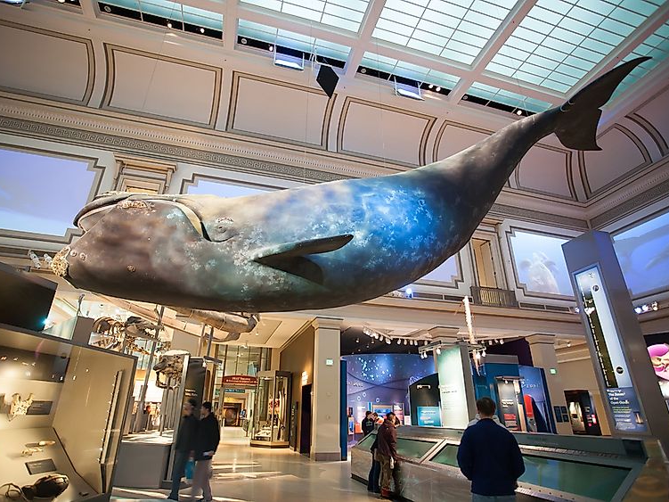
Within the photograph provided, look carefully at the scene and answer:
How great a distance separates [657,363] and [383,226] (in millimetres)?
15805

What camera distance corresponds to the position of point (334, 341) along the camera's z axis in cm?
1163

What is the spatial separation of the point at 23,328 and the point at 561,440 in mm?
4830

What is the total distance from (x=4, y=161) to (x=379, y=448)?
11946mm

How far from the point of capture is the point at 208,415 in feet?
17.9

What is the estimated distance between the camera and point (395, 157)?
1441cm

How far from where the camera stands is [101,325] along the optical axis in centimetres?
752

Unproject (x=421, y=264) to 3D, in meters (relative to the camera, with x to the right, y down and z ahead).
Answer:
(0.22, 0.03, 1.01)

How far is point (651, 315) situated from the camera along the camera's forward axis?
13.2m

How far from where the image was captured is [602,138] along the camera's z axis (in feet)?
47.7

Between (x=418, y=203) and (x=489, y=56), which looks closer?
(x=418, y=203)

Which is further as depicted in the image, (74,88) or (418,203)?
(74,88)

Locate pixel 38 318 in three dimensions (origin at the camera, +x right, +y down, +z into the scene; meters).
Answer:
(-2.31, 0.53, 2.98)

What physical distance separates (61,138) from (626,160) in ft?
62.6

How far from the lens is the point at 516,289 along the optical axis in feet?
46.0

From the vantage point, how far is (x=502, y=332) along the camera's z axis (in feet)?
44.5

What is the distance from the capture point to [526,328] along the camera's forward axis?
13867 millimetres

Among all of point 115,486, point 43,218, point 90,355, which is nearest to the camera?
point 90,355

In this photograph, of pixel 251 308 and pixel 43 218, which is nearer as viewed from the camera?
pixel 251 308

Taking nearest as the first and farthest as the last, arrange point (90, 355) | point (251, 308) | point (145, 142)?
point (251, 308), point (90, 355), point (145, 142)

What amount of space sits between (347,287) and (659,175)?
17003 mm

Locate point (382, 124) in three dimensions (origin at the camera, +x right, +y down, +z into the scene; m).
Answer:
(1.70, -4.49, 13.88)

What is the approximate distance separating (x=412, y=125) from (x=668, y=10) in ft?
23.3
